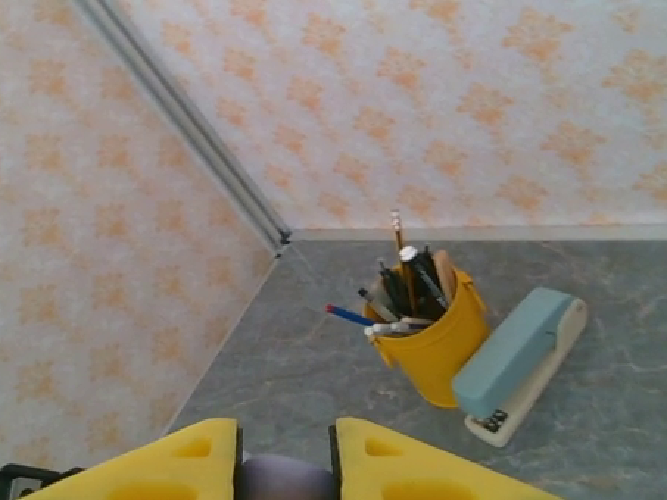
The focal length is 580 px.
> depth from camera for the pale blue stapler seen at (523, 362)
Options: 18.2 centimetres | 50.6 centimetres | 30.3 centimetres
50.6 centimetres
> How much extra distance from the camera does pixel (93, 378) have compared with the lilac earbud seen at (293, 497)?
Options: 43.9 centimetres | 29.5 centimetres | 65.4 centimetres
65.4 centimetres
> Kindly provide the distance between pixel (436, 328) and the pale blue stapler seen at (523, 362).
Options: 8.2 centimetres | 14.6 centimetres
8.2 centimetres
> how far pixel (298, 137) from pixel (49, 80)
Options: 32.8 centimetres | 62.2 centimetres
32.8 centimetres
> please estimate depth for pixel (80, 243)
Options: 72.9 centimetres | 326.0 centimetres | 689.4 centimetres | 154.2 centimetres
72.9 centimetres
